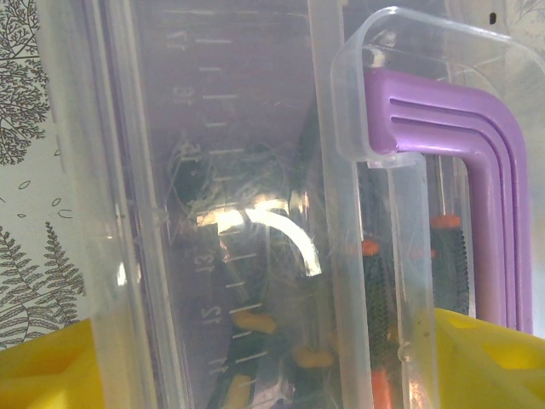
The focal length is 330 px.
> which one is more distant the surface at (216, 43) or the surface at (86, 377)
the surface at (216, 43)
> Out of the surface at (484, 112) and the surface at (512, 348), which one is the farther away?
the surface at (484, 112)
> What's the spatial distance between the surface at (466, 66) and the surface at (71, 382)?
29.8 cm
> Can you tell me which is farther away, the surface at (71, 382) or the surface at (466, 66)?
the surface at (466, 66)
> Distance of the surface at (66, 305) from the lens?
16.7 cm
